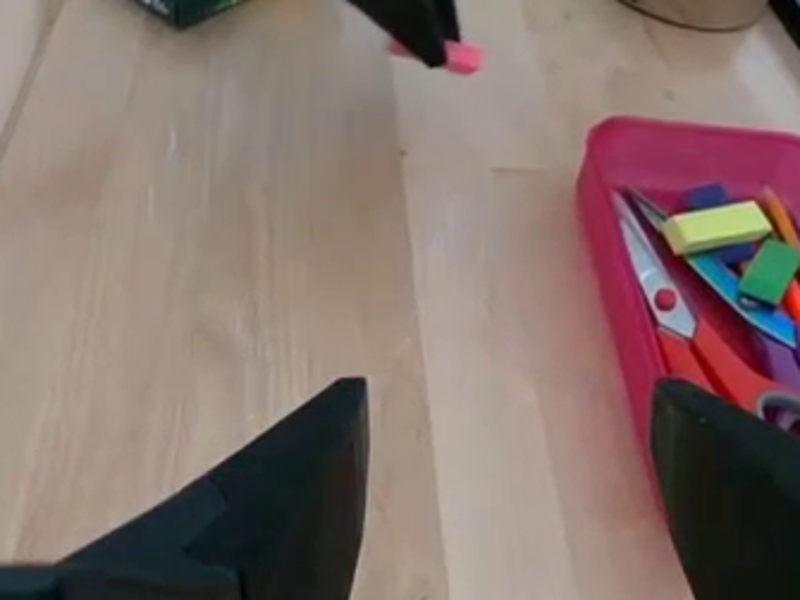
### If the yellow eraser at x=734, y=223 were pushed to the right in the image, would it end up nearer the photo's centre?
No

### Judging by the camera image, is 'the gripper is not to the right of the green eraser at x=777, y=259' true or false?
True

